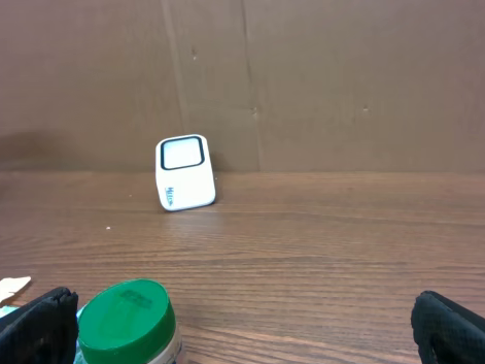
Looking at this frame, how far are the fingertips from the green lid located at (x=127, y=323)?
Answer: 17.1 cm.
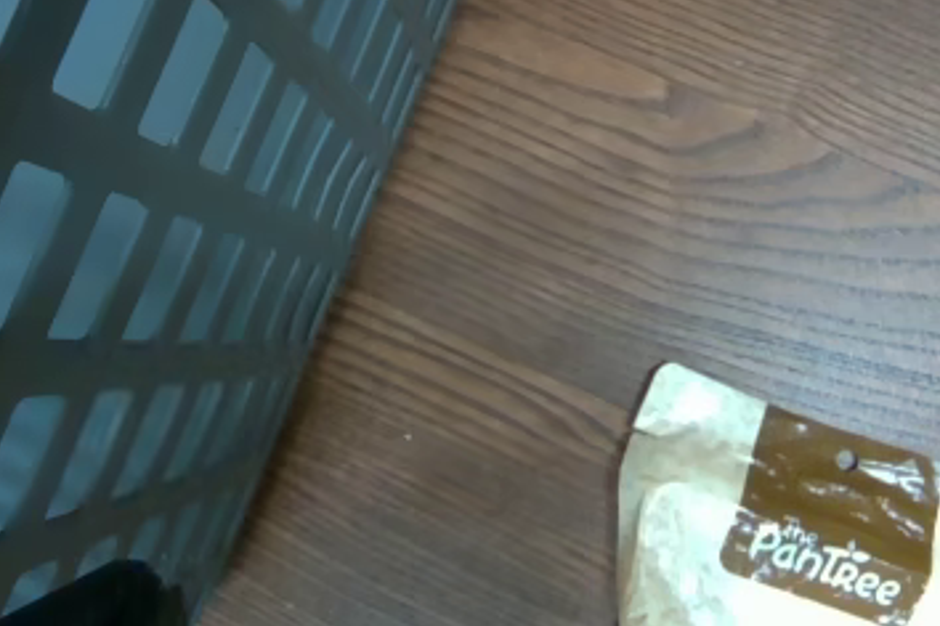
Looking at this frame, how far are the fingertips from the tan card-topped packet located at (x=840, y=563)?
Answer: 23.0 cm.
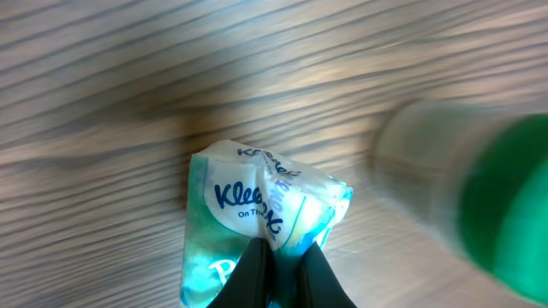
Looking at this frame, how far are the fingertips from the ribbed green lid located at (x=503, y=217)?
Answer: 7.6 cm.
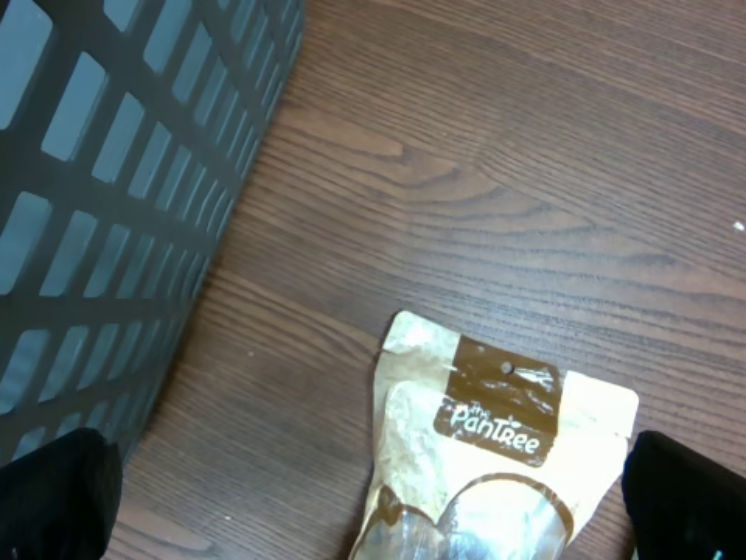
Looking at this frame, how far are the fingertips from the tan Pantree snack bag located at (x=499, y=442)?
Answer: 23.0 cm.
